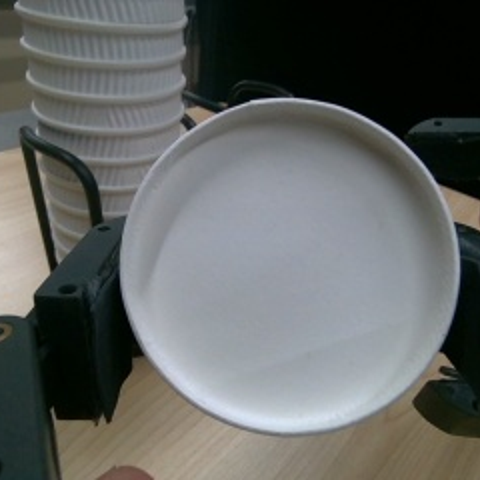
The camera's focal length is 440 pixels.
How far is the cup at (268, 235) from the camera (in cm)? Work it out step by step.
Real size ≈ 5.8 cm
Edge pixels: (196, 127), (383, 406)
Apparent size = √((383 − 196)² + (406 − 127)²) = 336 px
Distance from the camera = focal length × real size / apparent size = 440 × 5.8 / 336 = 7.6 cm
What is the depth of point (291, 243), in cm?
7.9
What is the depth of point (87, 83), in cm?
19.3
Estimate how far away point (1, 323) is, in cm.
7.2
